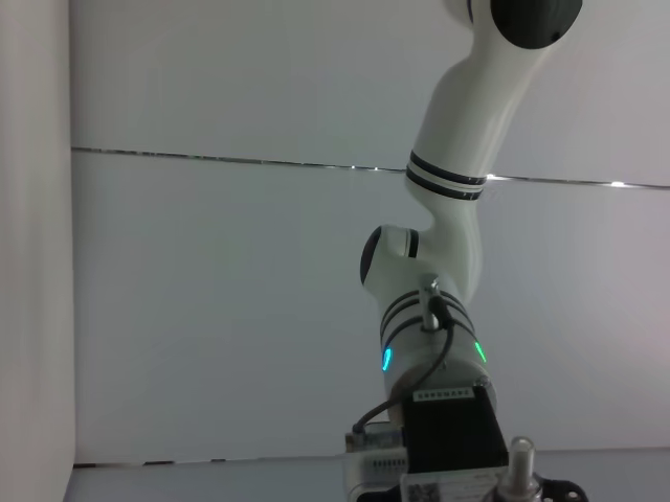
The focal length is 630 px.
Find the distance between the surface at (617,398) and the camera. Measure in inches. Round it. Maybe 37 in.
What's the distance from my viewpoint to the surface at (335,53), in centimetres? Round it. I'd say 73 cm.
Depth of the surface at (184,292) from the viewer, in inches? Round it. About 31 in from the camera.
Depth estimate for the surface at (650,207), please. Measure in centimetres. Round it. Close to 87 cm.
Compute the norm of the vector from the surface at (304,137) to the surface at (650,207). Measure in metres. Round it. That's roughly 0.48 m.
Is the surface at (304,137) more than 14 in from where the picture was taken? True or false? true
